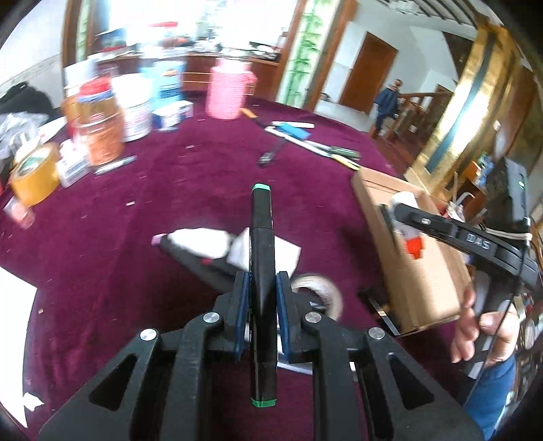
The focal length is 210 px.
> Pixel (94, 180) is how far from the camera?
237 mm.
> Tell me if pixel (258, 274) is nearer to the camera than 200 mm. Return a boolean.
True
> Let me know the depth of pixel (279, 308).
90 mm.
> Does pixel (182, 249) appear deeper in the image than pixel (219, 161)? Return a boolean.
False
